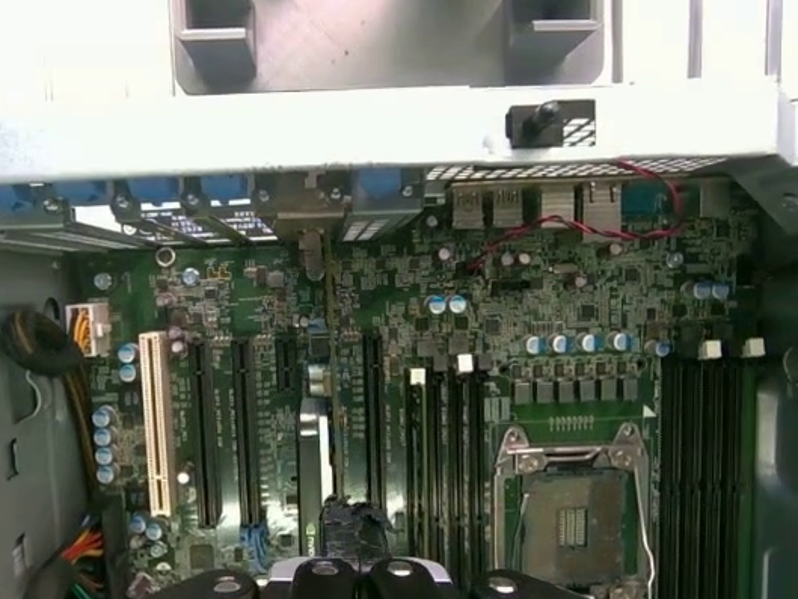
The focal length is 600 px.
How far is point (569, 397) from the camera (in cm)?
28.1
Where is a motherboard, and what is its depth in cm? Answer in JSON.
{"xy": [486, 397], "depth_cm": 28.5}
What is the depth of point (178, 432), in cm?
28.5
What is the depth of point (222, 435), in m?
0.286
